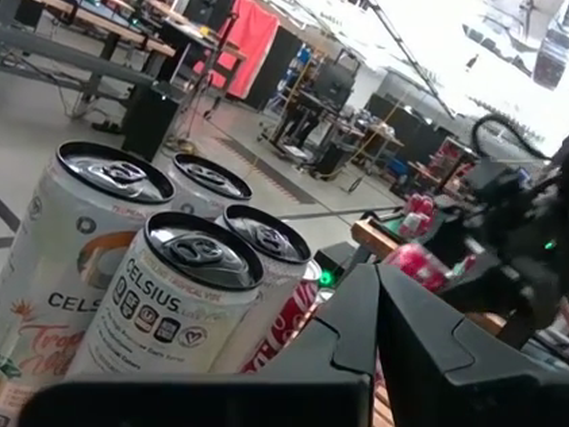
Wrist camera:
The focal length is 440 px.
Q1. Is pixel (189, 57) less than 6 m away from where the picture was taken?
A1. yes

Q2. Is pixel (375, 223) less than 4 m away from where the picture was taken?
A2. yes

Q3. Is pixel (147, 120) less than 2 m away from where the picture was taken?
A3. no

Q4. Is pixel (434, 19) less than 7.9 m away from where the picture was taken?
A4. yes

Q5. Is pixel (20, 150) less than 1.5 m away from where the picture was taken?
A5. no

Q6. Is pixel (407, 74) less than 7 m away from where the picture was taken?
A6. yes

